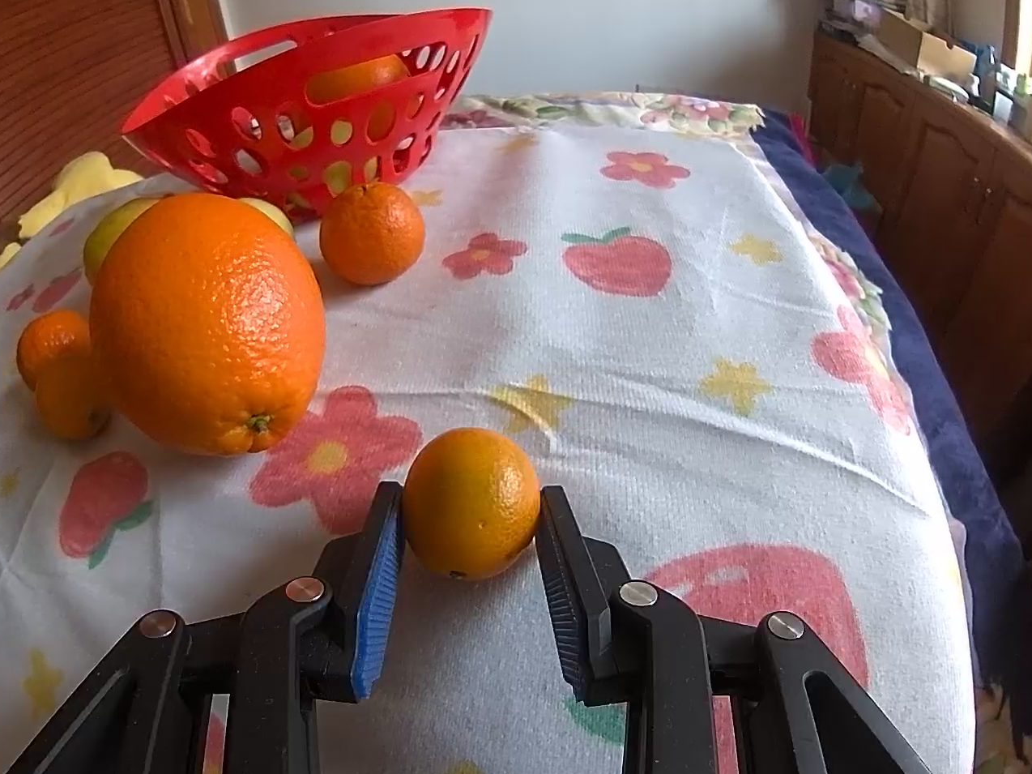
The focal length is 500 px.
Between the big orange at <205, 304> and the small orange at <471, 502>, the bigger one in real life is the big orange.
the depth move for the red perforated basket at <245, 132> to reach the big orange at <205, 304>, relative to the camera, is closer
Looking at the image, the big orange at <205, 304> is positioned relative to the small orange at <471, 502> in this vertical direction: up.
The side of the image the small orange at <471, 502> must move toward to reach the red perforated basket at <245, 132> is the left.
